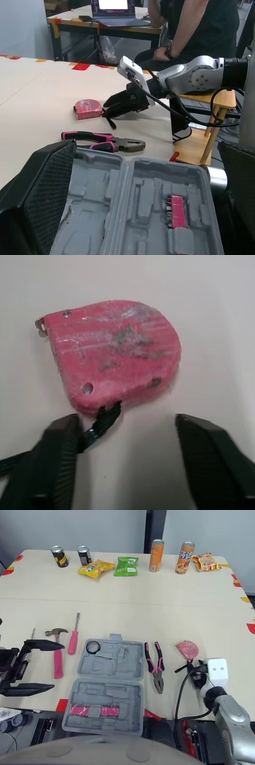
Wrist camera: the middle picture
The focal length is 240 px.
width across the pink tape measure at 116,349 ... 0.057 m
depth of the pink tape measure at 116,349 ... 0.108 m
